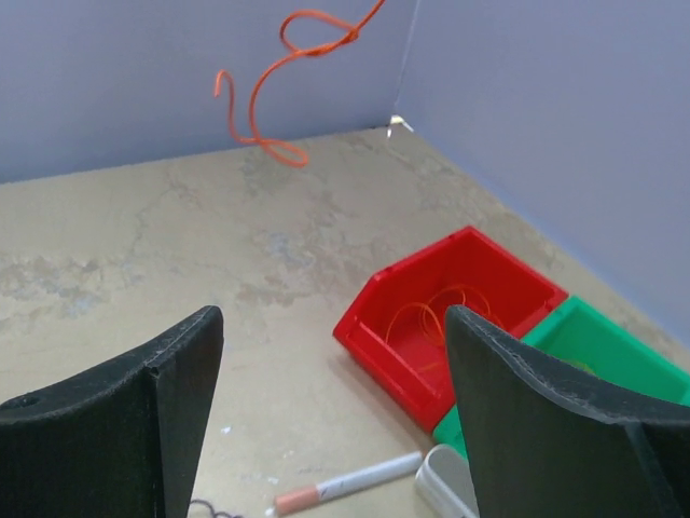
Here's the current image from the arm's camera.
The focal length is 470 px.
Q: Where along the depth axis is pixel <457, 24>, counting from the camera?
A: 69.8 cm
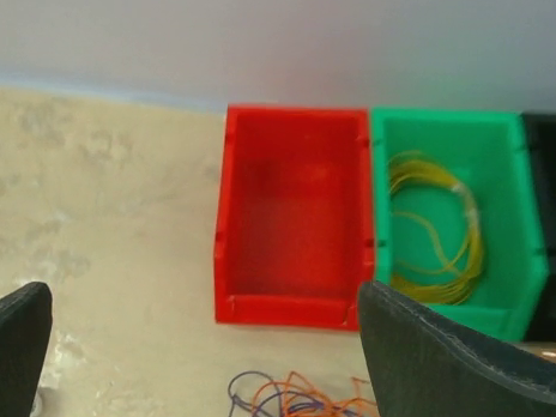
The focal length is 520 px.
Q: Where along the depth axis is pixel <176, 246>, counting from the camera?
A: 47.8 cm
